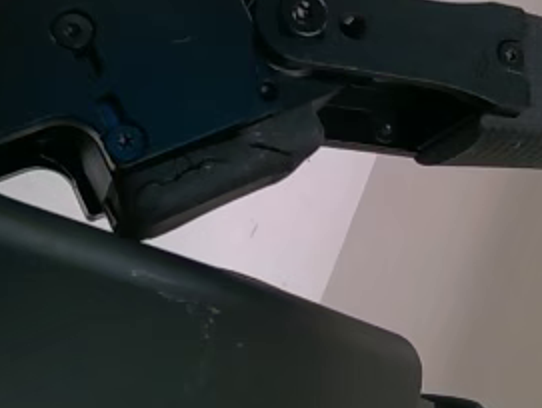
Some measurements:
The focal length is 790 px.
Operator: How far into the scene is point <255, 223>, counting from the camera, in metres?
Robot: 0.555m
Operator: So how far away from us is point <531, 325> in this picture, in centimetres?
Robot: 73.6cm
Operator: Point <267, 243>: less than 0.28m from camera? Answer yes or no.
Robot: No
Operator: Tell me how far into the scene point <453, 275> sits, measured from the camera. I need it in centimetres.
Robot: 75.0cm
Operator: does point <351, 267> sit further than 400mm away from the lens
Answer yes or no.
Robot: Yes
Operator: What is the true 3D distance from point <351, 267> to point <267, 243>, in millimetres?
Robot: 198mm
